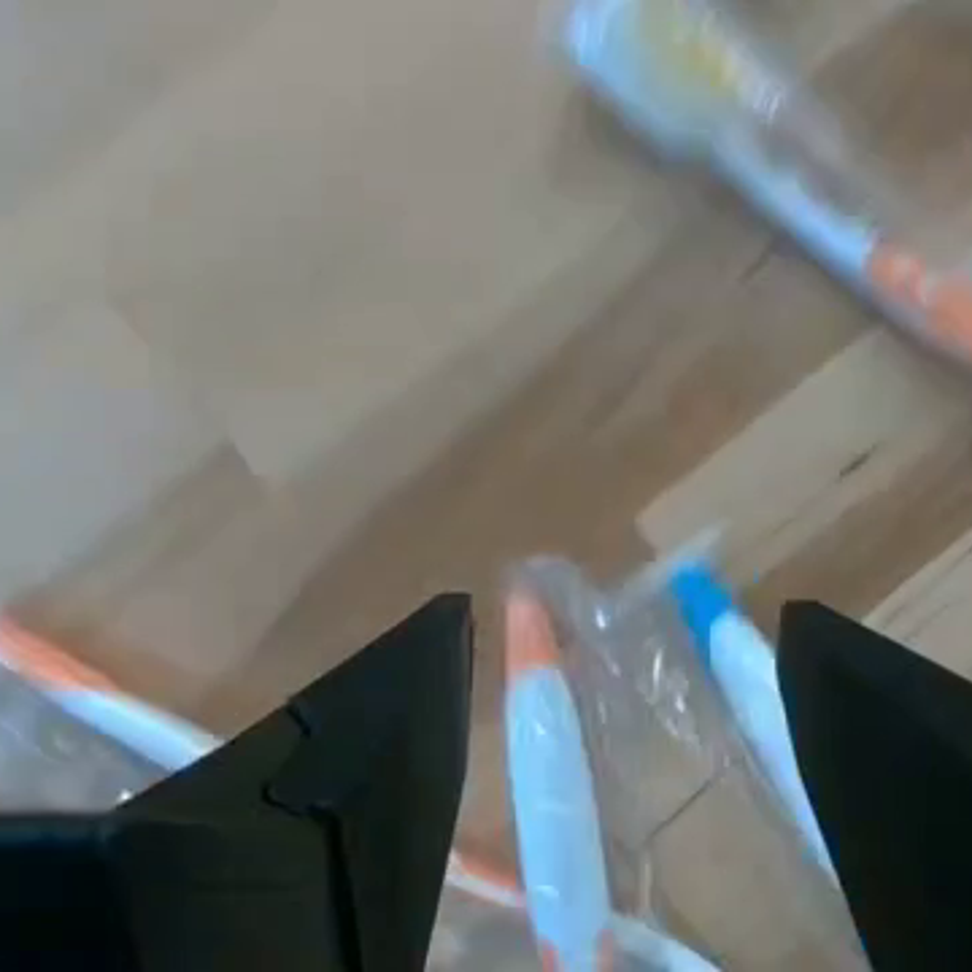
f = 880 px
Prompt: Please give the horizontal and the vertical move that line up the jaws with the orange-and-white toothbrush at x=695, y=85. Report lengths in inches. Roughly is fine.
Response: right: 1, up: 3

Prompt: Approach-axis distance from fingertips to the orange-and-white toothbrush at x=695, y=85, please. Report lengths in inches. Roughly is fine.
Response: 3

